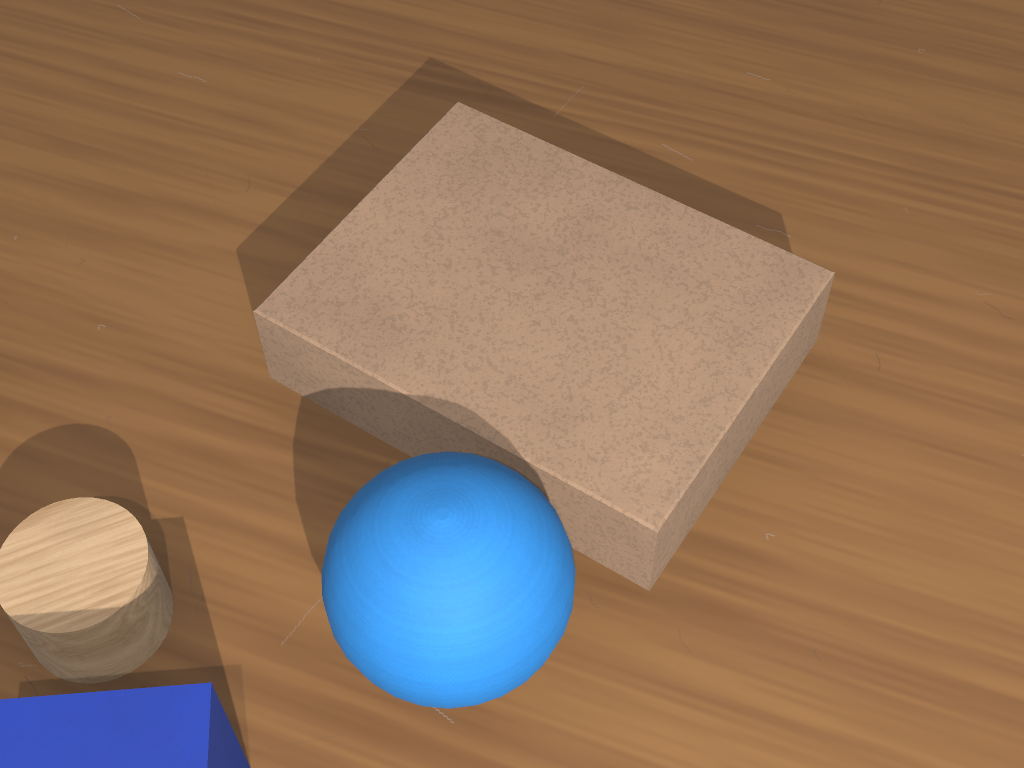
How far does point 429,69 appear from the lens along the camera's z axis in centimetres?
53.4

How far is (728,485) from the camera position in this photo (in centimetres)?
42.4

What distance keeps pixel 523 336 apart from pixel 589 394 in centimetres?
2.8

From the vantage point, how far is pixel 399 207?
444mm

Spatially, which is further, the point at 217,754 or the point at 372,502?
the point at 372,502

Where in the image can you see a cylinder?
(85, 589)

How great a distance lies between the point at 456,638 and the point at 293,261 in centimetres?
18.5

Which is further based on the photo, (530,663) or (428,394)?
(428,394)

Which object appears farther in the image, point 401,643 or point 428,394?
point 428,394

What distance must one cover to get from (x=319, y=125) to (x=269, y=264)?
6.8cm

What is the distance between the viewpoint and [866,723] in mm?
379

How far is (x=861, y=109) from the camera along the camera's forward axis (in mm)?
518

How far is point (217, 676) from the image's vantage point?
0.390 meters

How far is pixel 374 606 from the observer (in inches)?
13.42

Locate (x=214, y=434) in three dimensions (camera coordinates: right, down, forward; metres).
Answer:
(-0.093, 0.016, 0.437)

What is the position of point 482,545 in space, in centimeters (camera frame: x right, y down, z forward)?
(-0.7, 3.9, 34.0)

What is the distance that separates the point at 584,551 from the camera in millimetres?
408

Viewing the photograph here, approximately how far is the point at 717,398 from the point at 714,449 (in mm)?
17
